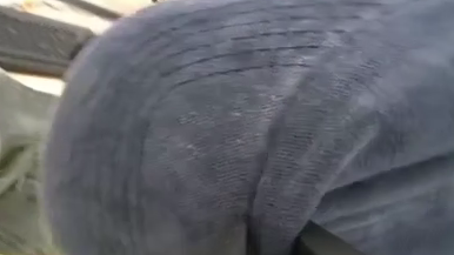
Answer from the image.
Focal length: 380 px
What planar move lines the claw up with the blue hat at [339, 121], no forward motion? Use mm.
Right by 17mm and up by 33mm
